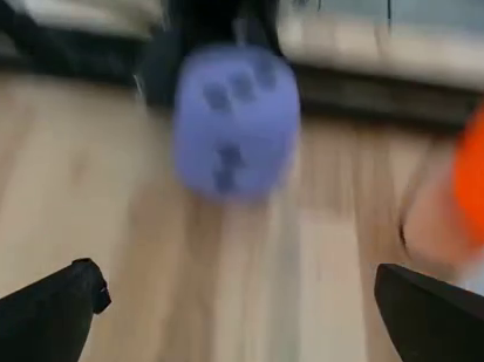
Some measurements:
(1) How far does the hand have to reach forward to get level with the purple die at 236,120? (in mm)
Solution: 151
(2) wrist view, how much up or down to line the jaws with the purple die at 236,120? (in mm) Positive means down.
Solution: -25
